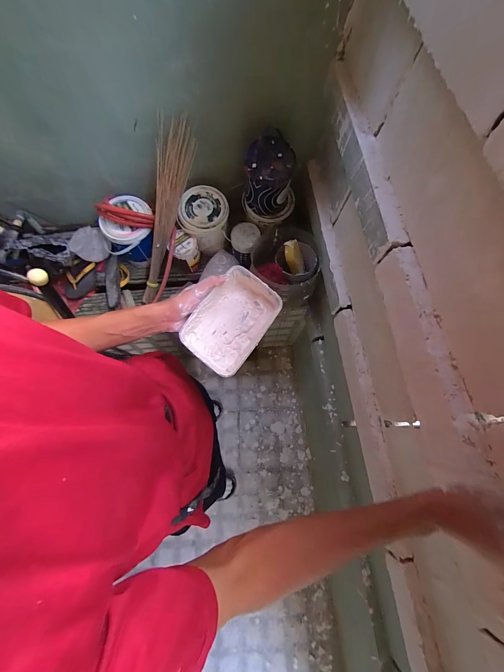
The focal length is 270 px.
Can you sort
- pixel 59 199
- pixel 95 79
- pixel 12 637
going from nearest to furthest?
pixel 12 637, pixel 95 79, pixel 59 199

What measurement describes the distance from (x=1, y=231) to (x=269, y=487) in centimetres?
148.0

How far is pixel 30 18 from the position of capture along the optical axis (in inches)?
22.55

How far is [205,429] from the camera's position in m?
0.507

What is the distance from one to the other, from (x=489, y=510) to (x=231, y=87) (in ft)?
3.572

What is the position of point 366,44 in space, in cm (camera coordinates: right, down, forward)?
(27.0, -68.7, 63.6)

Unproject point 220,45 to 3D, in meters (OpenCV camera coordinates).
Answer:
(-0.082, -0.750, 0.698)

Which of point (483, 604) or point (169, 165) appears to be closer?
point (483, 604)

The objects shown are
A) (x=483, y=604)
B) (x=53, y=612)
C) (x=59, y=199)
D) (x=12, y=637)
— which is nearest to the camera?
(x=12, y=637)

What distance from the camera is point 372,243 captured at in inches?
22.76

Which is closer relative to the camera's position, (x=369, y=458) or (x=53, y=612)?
(x=53, y=612)

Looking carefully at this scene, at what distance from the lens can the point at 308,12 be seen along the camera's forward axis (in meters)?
0.620

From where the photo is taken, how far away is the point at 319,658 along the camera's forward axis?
1104 mm

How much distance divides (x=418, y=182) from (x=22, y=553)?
2.248 feet

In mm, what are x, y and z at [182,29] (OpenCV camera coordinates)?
(-172, -757, 667)

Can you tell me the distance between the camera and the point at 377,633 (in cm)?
77.2

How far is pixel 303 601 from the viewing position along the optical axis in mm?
1182

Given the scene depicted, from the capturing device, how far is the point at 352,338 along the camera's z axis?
762 millimetres

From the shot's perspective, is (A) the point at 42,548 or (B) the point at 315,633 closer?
(A) the point at 42,548

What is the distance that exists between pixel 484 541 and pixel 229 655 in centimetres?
143.3

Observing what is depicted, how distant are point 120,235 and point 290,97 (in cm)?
67.5

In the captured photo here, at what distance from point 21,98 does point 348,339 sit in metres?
1.076

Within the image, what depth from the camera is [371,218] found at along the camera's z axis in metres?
0.593
